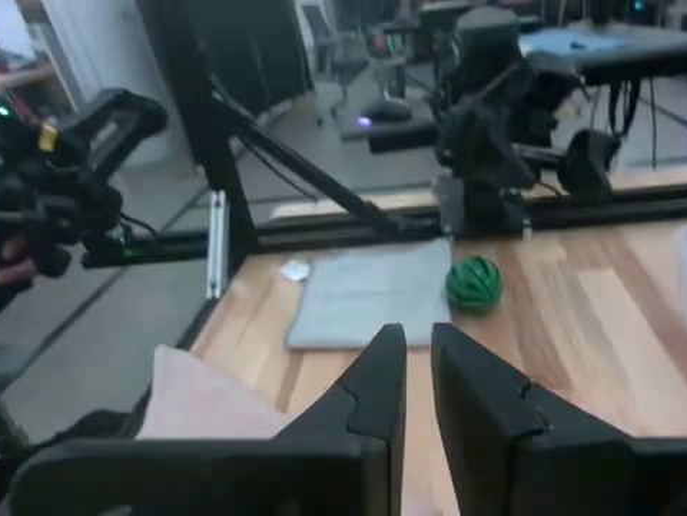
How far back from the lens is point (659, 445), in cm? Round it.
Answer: 3
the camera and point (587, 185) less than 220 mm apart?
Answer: no
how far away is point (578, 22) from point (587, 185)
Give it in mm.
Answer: 1149
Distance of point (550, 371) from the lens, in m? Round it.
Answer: 0.41
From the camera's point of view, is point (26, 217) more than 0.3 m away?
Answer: yes
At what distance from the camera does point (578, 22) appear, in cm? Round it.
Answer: 130
